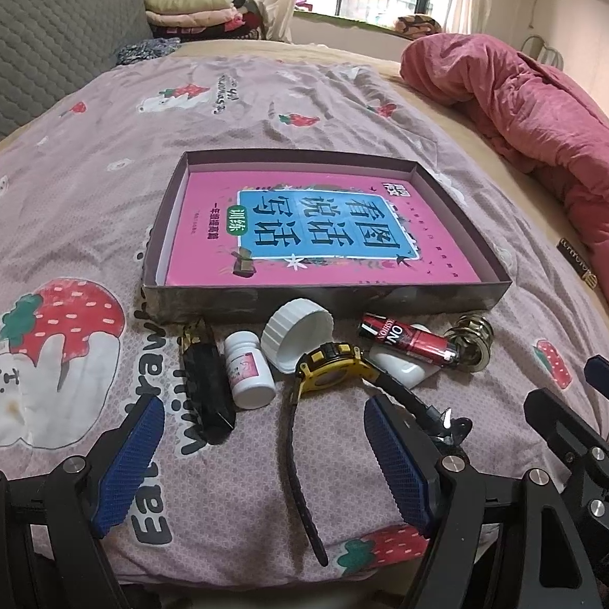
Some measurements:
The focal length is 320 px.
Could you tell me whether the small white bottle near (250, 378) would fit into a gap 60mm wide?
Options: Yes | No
Yes
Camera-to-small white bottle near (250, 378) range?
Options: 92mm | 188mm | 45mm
188mm
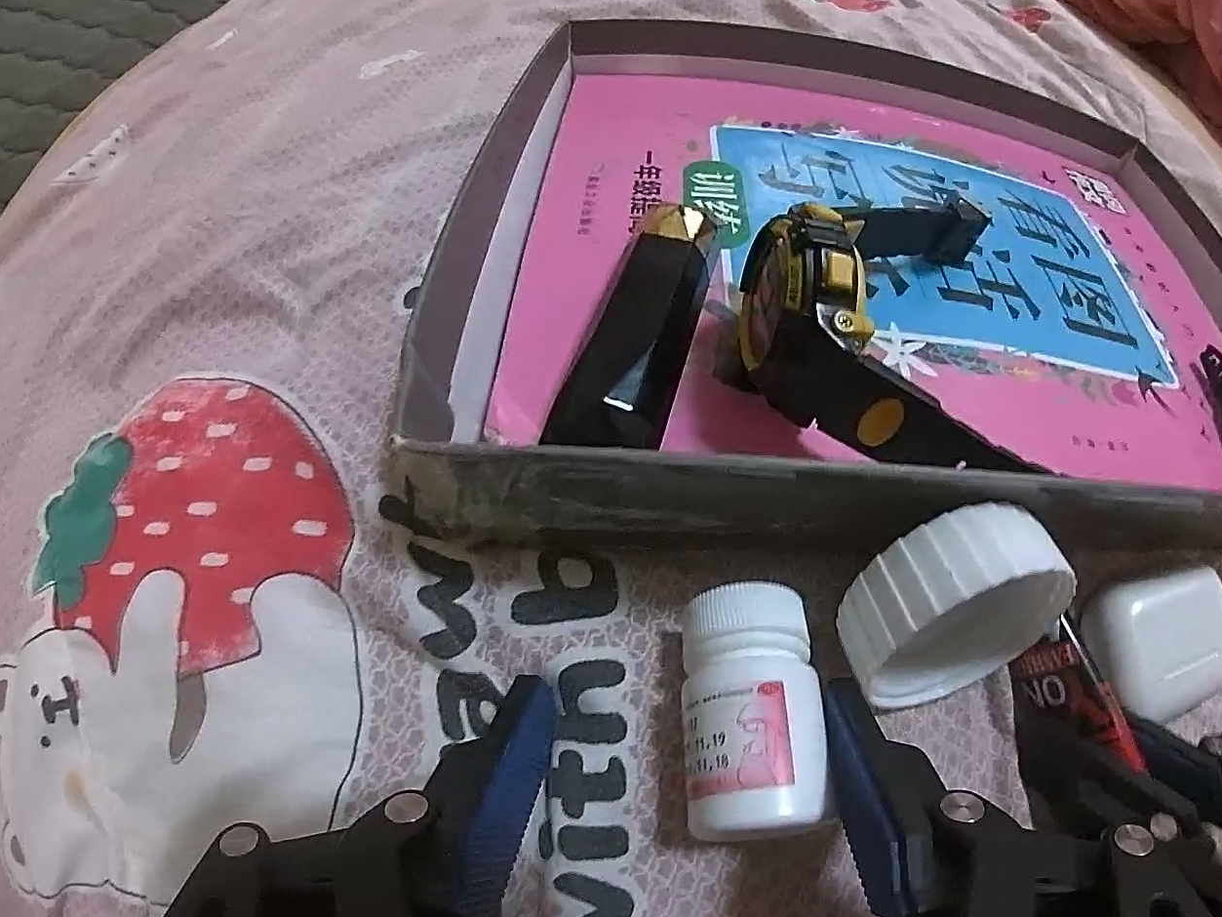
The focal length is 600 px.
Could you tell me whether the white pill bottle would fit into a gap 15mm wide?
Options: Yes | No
No
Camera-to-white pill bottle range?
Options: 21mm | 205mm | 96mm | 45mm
96mm
